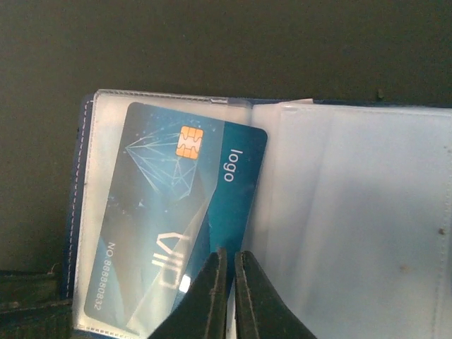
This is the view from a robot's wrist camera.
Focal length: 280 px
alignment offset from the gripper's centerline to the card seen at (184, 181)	1.7 centimeters to the left, 2.5 centimeters up
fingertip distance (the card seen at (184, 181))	3.4 centimeters
